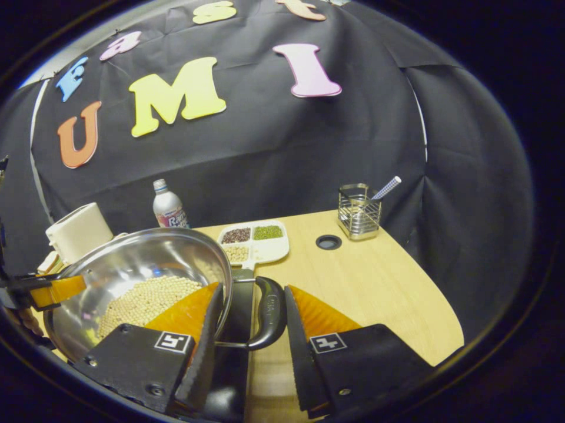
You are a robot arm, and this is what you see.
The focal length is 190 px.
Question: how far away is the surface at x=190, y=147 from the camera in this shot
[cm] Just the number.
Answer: 53.5

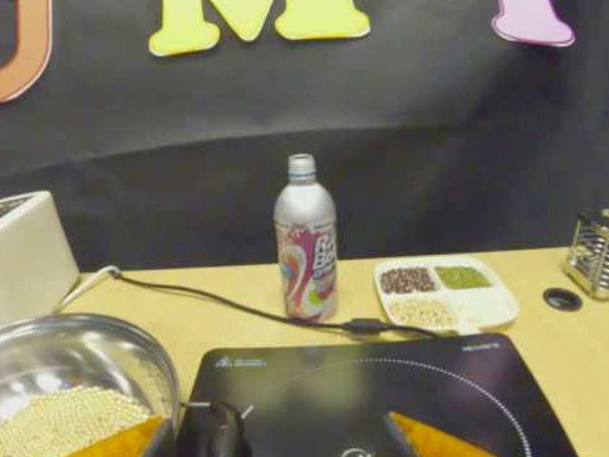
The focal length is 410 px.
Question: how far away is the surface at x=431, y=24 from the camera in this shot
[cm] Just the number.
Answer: 57.9

